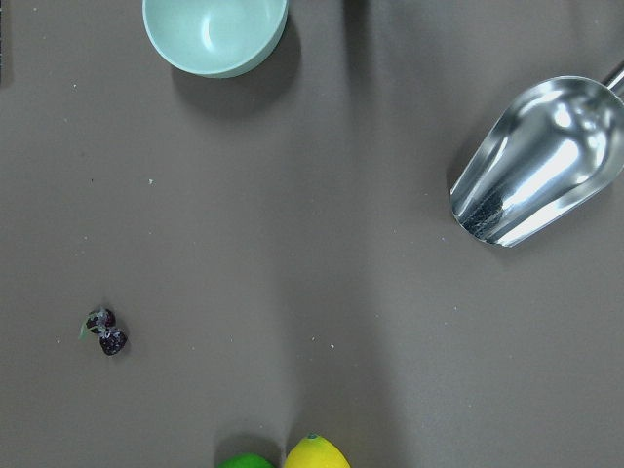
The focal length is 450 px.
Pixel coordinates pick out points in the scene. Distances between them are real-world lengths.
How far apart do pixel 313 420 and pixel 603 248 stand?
0.30 meters

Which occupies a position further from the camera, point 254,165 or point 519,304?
point 254,165

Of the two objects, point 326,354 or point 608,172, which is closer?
point 608,172

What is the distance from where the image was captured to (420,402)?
0.41 m

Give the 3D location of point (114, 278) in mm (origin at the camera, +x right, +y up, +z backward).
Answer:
(-207, -48, -470)

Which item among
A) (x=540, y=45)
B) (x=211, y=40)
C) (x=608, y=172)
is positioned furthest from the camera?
(x=211, y=40)

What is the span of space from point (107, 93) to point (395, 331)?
14.95 inches

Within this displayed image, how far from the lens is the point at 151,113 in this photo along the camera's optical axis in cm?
46.3

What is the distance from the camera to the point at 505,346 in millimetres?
396

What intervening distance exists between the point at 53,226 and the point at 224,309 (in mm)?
212

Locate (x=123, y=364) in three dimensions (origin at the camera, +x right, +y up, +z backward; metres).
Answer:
(-0.197, -0.136, -0.467)

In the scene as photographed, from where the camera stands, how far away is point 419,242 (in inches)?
16.16

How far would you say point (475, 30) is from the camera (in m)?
0.40

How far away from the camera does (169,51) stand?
1.338 ft

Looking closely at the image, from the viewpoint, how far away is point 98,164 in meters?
0.47

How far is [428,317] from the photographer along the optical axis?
40.9 centimetres

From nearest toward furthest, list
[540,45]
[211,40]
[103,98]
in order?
[540,45], [211,40], [103,98]

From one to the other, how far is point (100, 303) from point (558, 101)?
46.9 centimetres

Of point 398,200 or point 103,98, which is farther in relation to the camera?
point 103,98

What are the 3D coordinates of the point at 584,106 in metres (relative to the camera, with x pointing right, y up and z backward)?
(0.215, 0.100, -0.356)

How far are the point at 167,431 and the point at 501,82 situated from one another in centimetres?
46.3

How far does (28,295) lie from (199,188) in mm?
228

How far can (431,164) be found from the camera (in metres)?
0.41
